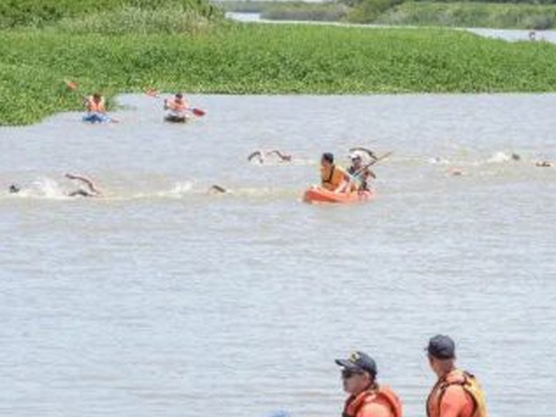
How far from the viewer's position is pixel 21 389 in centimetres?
2318

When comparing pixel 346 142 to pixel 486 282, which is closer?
pixel 486 282

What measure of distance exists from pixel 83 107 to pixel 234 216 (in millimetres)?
31019

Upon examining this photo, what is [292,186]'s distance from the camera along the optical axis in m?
47.0

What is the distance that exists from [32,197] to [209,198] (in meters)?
3.83

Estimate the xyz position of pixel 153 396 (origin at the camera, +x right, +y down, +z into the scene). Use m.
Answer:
(-1.38, 2.09, 22.67)

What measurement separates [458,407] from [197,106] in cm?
5989

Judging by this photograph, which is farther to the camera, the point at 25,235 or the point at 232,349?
the point at 25,235

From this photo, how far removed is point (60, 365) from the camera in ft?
81.0

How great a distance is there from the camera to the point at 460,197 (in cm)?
4583

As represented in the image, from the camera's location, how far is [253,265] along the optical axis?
3408 centimetres

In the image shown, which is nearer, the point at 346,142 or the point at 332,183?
the point at 332,183

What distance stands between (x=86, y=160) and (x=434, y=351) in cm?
3734

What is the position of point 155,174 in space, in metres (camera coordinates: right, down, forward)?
(-2.96, -0.83, 49.22)

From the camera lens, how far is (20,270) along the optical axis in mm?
33053

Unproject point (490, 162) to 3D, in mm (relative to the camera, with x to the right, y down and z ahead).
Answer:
(5650, -1236, 53754)

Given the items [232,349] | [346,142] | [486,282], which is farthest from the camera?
[346,142]

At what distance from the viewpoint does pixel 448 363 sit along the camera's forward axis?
15342 millimetres

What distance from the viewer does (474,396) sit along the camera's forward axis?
1547 centimetres

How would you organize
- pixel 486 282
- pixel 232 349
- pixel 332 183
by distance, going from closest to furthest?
1. pixel 232 349
2. pixel 486 282
3. pixel 332 183

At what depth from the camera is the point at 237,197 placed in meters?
44.8

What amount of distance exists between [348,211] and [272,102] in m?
36.9

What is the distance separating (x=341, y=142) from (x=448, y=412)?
4501 cm
